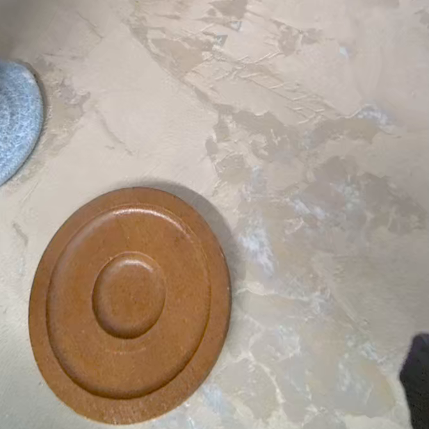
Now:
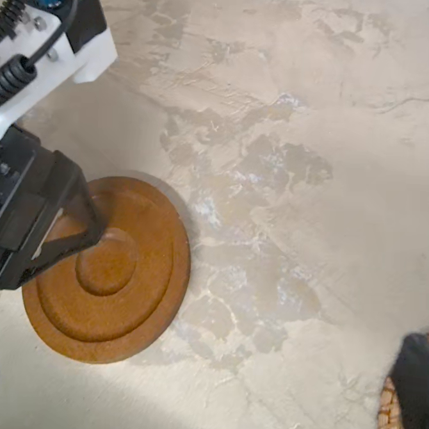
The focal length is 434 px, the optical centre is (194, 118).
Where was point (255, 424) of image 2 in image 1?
out of view
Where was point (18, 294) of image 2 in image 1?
[24, 315]
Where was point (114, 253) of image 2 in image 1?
[139, 284]
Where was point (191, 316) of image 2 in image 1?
[226, 382]
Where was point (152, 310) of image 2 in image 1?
[178, 370]
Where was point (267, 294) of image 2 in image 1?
[325, 373]
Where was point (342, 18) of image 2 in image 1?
out of view
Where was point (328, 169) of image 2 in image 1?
[420, 215]
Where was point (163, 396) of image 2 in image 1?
out of view
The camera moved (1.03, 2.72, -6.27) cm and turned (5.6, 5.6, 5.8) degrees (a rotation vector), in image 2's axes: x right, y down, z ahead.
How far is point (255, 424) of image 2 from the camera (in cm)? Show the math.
In image 1: out of view, so can't triangulate
Estimated depth ≈ 23.0 cm
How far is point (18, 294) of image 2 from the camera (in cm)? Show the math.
In image 1: (24, 315)
Lens distortion: small, but non-square pixels can throw off triangulation
Estimated depth ≈ 28.6 cm
